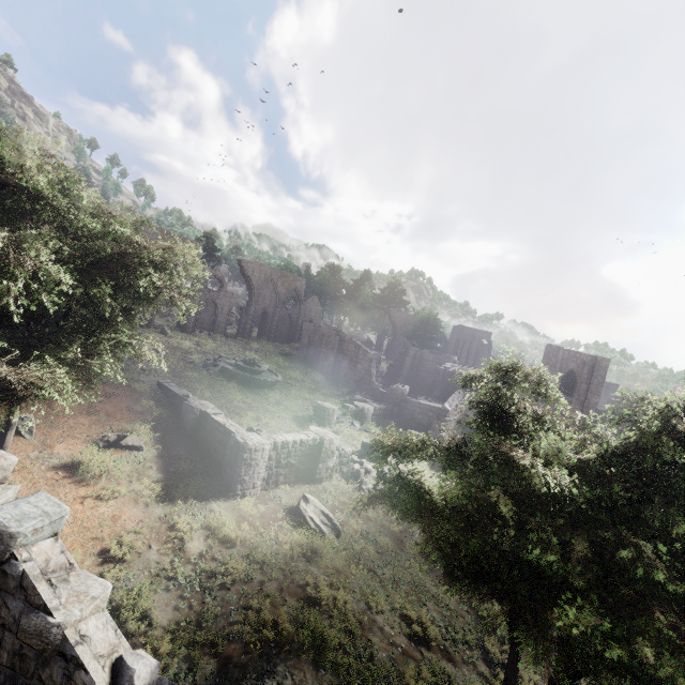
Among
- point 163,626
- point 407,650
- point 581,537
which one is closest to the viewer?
point 581,537

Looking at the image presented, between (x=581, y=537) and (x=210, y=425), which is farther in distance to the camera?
(x=210, y=425)

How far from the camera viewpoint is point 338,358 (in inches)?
1528

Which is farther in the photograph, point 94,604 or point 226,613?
point 226,613

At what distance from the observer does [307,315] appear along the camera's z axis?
165 ft

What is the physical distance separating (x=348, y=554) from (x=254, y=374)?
1862cm

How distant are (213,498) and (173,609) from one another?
15.6 ft

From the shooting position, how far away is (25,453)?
12359 millimetres

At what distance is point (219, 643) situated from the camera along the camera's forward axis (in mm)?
8805

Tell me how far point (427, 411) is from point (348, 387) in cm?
905

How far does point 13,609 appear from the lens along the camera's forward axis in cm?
479

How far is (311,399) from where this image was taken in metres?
30.2

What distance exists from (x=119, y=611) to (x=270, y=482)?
784cm

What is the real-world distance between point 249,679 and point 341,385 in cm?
2941

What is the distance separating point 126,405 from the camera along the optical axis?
1819 centimetres

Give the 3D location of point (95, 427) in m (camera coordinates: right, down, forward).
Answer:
(-11.04, 3.81, 15.32)

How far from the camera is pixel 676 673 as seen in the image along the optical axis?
4488 mm

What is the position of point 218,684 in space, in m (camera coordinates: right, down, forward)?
(-2.90, 8.02, 8.03)

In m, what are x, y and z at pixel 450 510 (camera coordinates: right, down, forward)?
(2.53, 3.94, 8.05)

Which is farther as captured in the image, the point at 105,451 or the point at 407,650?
the point at 105,451

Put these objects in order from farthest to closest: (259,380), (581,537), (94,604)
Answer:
(259,380), (581,537), (94,604)

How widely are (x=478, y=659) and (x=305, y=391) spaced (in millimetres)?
23124

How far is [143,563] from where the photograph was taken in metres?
10.2
